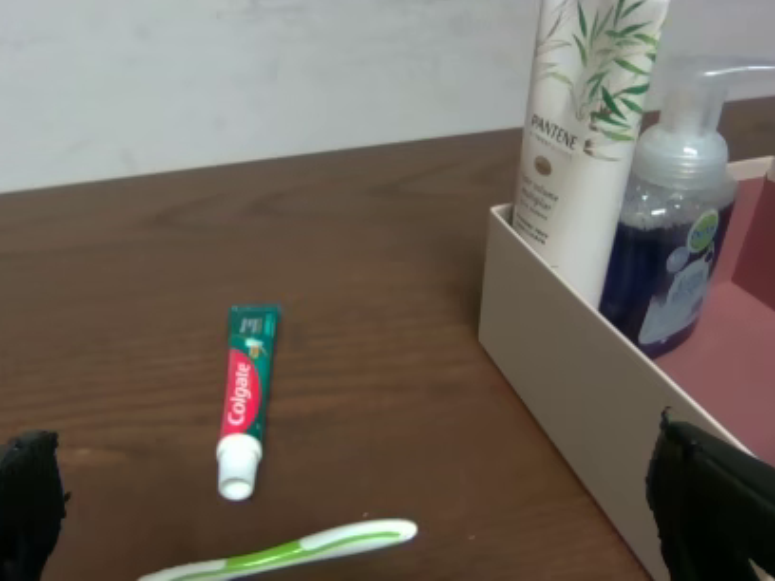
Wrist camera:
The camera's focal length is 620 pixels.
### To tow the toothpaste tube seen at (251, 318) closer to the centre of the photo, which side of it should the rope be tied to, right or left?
right

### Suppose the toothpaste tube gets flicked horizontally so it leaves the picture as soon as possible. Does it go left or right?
left

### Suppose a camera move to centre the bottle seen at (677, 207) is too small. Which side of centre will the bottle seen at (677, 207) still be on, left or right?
right

